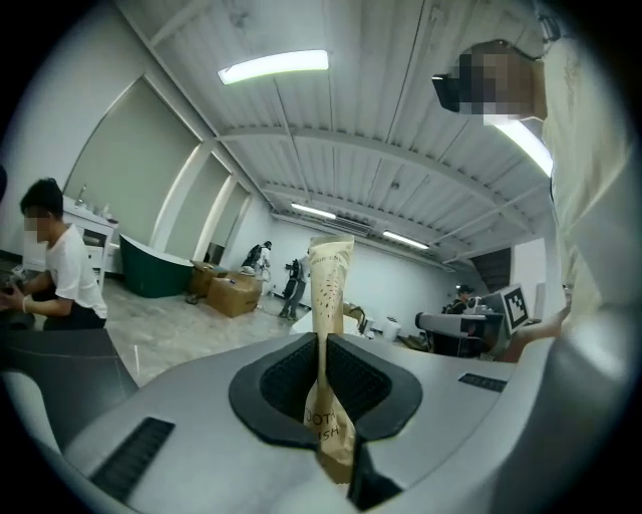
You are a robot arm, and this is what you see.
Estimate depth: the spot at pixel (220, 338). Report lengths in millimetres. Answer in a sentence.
The spot at pixel (220, 338) is at a depth of 1518 millimetres.
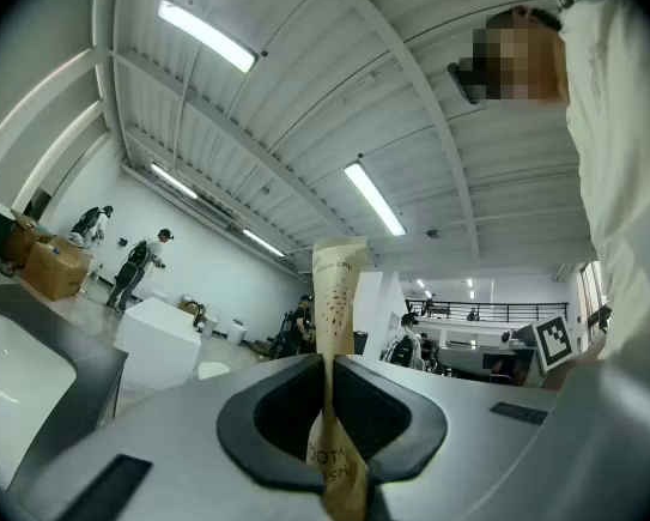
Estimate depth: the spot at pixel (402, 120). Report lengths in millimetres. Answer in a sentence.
The spot at pixel (402, 120) is at a depth of 1388 millimetres.
